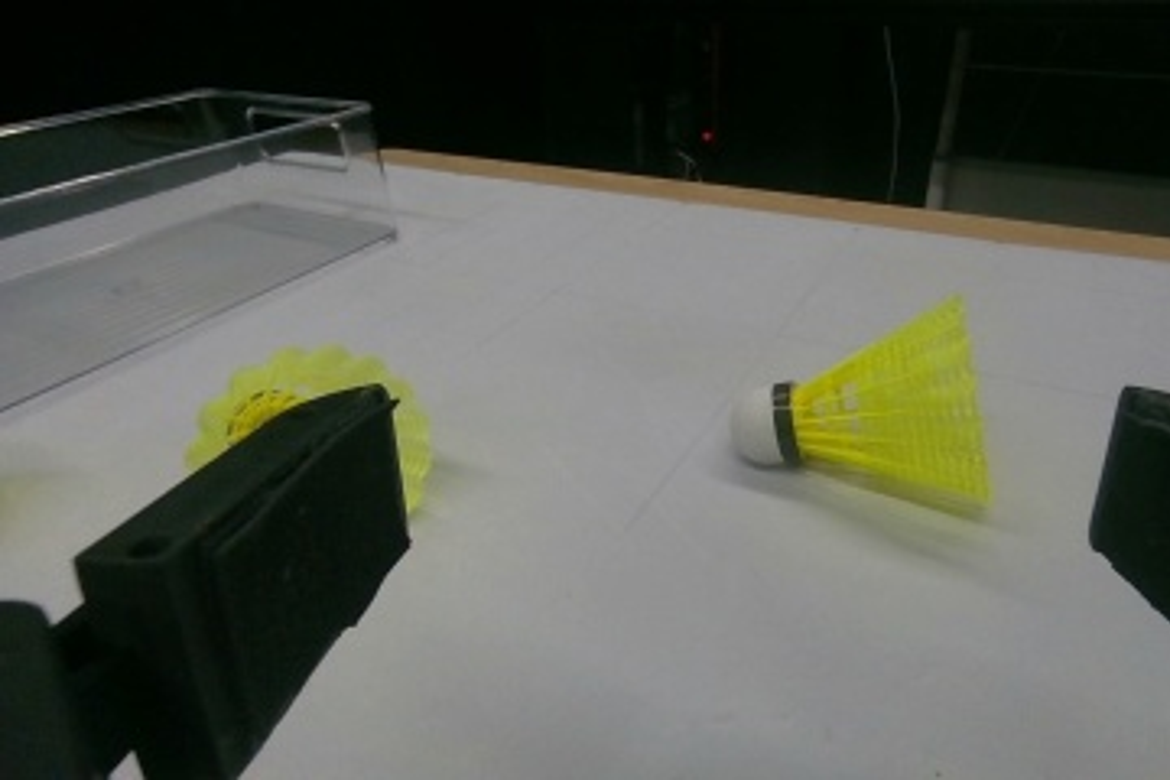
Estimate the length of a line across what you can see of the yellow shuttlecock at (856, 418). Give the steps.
Actual span ≈ 7.7 cm
Opposite edges: (732, 435), (977, 402)
Apparent span = √((977 − 732)² + (435 − 402)²) = 247 px
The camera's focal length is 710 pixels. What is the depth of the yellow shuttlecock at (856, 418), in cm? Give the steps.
Distance = focal length × actual span ÷ apparent span = 710 × 7.7 ÷ 247 = 22.1 cm
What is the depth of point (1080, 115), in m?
1.32
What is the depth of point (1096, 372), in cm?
28.7
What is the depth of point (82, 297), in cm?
29.4
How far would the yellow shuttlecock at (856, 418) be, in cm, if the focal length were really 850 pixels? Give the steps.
Distance = focal length × actual span ÷ apparent span = 850 × 7.7 ÷ 247 = 26.5 cm
